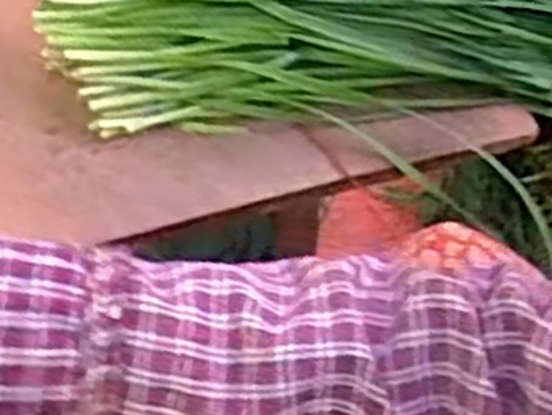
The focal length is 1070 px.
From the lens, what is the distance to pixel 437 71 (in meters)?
0.72

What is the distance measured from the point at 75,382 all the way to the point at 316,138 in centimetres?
39.8

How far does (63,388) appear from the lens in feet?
1.11

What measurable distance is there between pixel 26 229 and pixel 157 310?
34.2 cm

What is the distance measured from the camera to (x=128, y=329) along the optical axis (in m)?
0.34

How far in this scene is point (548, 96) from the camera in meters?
0.73

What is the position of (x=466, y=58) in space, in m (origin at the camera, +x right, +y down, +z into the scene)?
(0.130, -0.101, 0.724)

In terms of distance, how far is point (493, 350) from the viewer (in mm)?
354

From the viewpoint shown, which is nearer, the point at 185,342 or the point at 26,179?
the point at 185,342

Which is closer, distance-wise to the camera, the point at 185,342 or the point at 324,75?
the point at 185,342

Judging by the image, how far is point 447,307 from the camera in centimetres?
35.5

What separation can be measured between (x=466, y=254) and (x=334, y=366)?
0.24 metres

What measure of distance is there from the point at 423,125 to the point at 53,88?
9.98 inches

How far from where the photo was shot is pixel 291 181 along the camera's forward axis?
67.6 cm

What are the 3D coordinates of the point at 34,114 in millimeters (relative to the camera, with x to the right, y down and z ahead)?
(-163, -63, 722)

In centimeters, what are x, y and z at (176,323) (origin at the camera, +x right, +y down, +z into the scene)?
(-3.2, 3.7, 34.6)

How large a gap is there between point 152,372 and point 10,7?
0.53 metres

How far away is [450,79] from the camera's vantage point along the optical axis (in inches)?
28.45

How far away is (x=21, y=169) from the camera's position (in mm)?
682

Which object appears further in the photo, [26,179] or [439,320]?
[26,179]

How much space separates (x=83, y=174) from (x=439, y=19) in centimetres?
26.0
